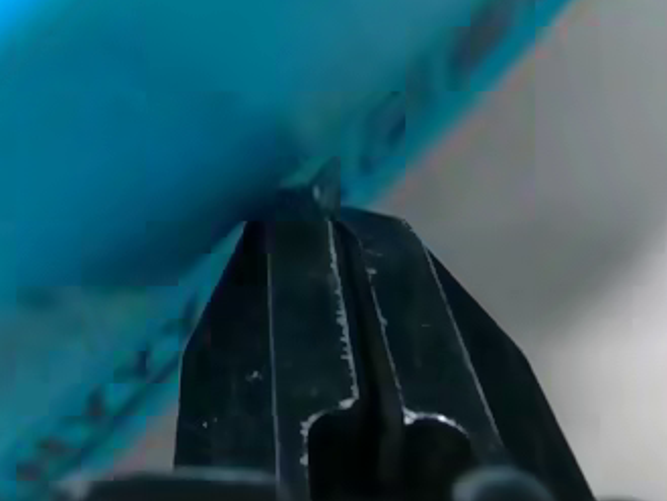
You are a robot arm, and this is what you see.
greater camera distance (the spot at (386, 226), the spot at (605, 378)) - the spot at (605, 378)
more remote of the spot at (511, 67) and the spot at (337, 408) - the spot at (511, 67)
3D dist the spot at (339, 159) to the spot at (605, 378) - 5.7 cm
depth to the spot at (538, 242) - 13.6 cm
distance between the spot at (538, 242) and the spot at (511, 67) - 3.1 cm
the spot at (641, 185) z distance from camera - 14.1 cm
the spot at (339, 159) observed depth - 11.1 cm
